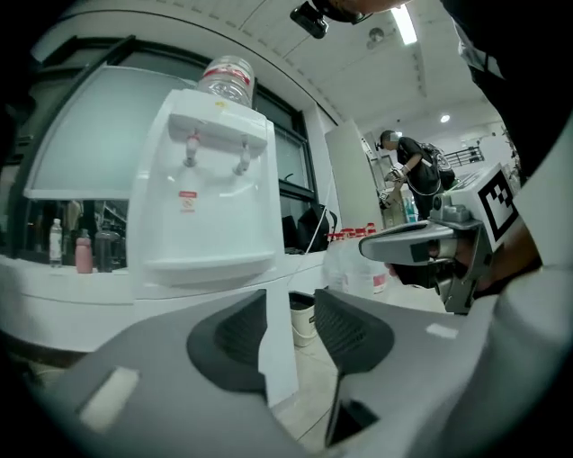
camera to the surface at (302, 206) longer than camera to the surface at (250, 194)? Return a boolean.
true
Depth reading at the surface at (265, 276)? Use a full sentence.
The surface at (265, 276) has a depth from the camera of 0.27 m.
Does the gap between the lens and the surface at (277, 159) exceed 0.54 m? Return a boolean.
true
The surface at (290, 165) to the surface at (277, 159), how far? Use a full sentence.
A string stretched from the surface at (290, 165) to the surface at (277, 159) would measure 0.19 m.
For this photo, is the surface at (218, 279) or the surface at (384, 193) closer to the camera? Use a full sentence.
Looking at the surface at (218, 279) and the surface at (384, 193), what sits nearer the lens is the surface at (218, 279).
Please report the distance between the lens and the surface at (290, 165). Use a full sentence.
Looking through the camera, the surface at (290, 165) is about 1.49 m away.
